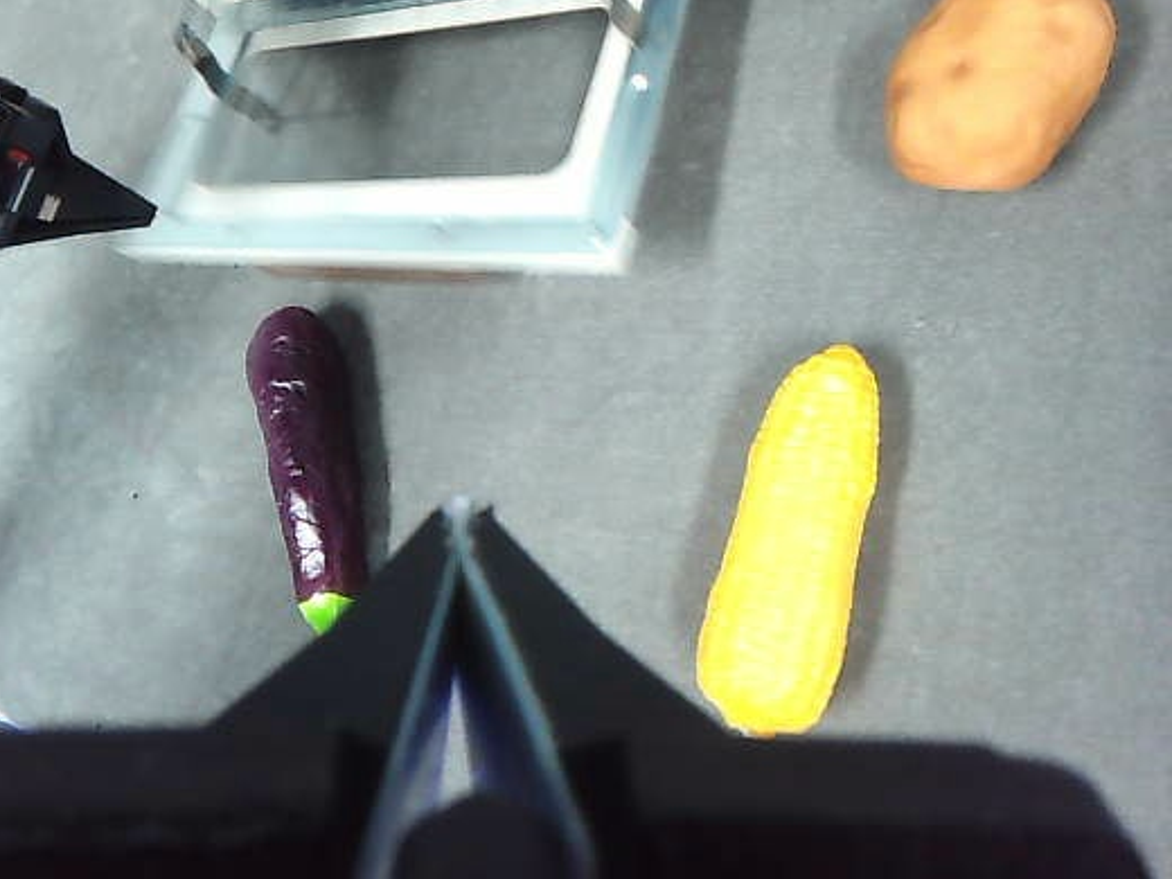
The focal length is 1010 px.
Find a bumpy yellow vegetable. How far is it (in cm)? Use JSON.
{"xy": [778, 614], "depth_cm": 32.2}
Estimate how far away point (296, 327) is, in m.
0.480
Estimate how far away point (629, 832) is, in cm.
5.7
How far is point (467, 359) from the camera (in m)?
0.468
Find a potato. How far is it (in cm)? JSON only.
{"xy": [999, 73], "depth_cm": 33.6}
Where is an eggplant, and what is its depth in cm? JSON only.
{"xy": [298, 377], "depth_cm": 46.5}
